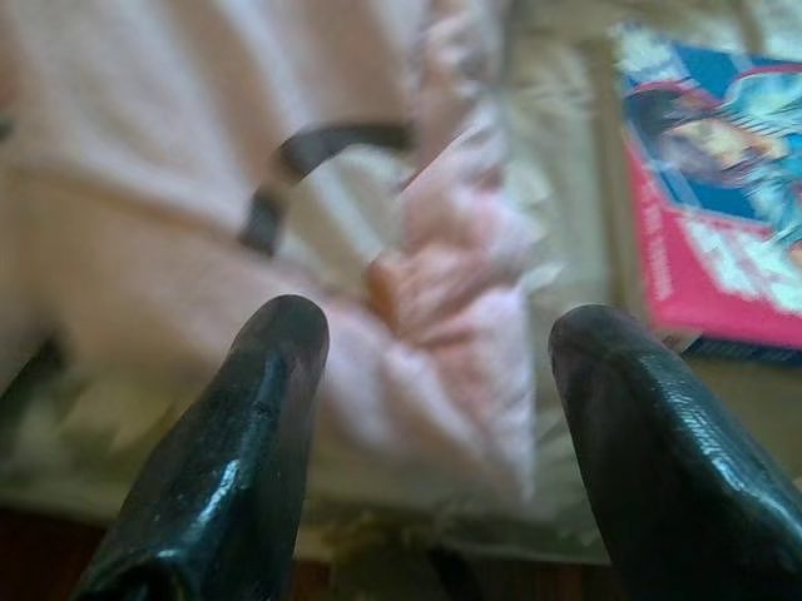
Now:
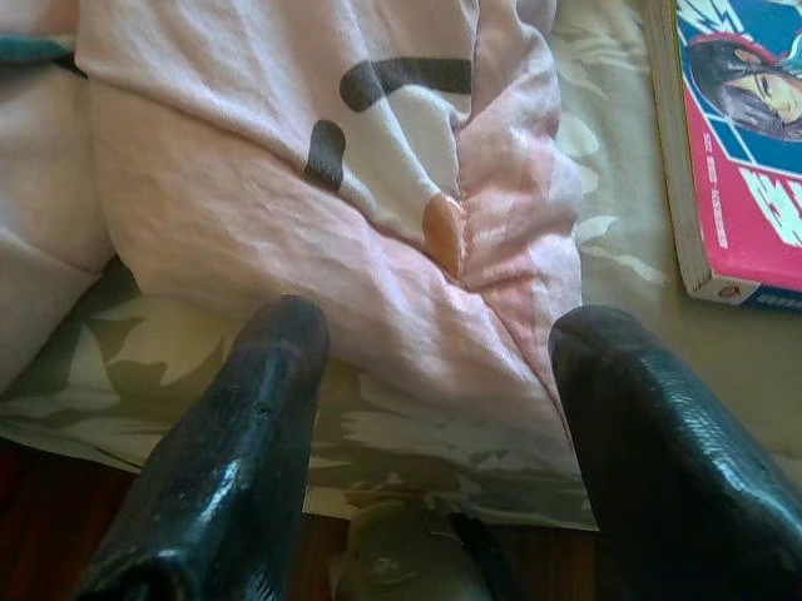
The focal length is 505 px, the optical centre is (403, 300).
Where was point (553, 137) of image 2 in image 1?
[495, 192]
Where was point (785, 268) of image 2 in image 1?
[725, 315]
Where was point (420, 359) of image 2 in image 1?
[367, 419]
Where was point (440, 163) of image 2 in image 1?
[380, 226]
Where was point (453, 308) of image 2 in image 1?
[398, 367]
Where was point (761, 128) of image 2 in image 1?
[699, 175]
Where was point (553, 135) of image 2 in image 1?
[495, 191]
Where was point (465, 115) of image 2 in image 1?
[405, 177]
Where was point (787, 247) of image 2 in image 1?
[727, 294]
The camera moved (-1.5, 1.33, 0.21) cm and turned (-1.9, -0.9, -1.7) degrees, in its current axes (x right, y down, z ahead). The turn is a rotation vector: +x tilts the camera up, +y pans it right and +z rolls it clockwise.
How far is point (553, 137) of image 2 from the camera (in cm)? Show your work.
In image 1: (495, 192)
Lens distortion: small
Without the rotation = (495, 192) rotated by (1.9, 0.9, 1.7) degrees = (507, 177)
Disparity in x = 507 - 553 = -46 px
Pixels from centre = 507 - 403 = 104 px
Depth = (focal length * move right - pixels from centre * move ahead) / disparity = (505 * (-1.5) - 104 * 0.21) / (-46) = (-757.5 - 21.84) / (-46) = -779.34 / (-46) = 16.9 cm
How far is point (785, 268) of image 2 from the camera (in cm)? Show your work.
In image 1: (725, 315)
Lens distortion: small
Without the rotation = (725, 315) rotated by (1.9, 0.9, 1.7) degrees = (736, 308)
Disparity in x = 736 - 785 = -49 px
Pixels from centre = 736 - 403 = 333 px
Depth = (focal length * move right - pixels from centre * move ahead) / disparity = (505 * (-1.5) - 333 * 0.21) / (-49) = (-757.5 - 69.93) / (-49) = -827.43 / (-49) = 16.9 cm
